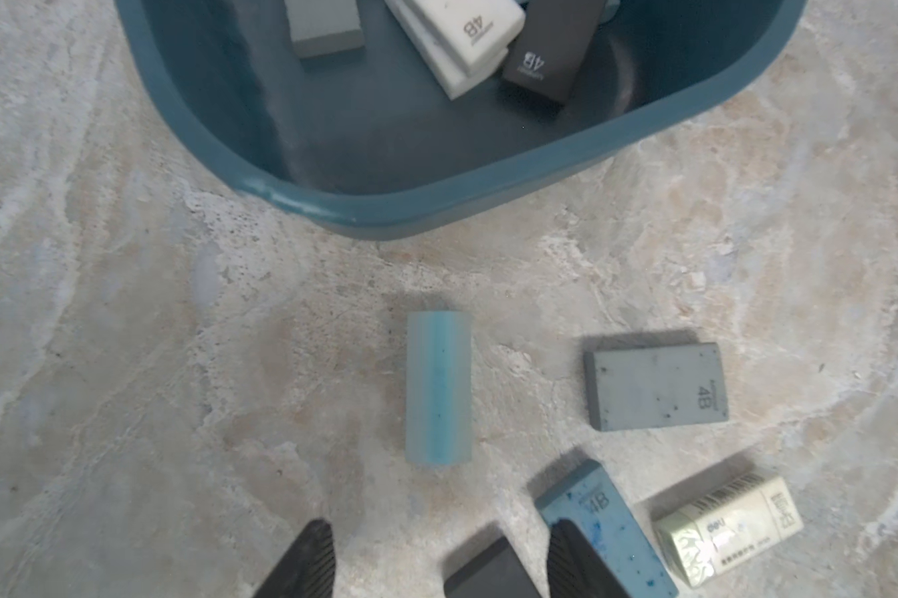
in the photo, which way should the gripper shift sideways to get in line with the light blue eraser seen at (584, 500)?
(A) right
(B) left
(A)
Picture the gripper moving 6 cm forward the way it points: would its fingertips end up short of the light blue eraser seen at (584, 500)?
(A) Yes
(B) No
(B)
